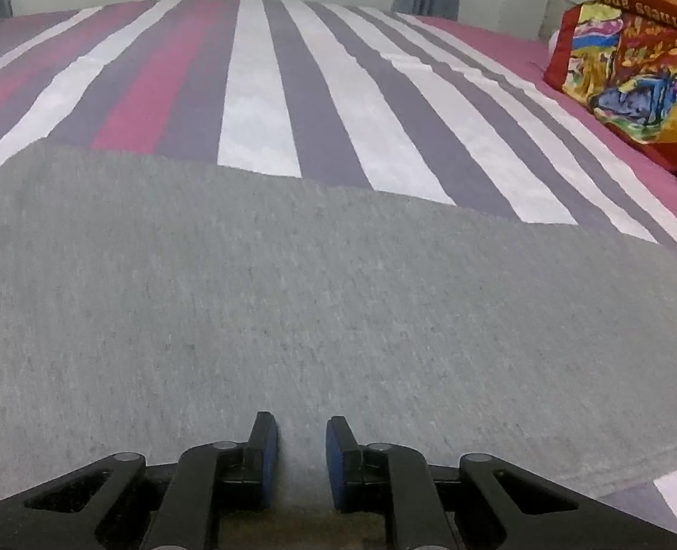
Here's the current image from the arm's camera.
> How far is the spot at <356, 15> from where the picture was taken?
Roughly 898 mm
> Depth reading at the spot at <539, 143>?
Roughly 440 mm
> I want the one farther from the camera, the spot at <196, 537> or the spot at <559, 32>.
The spot at <559, 32>
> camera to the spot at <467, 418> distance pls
Roughly 166 mm
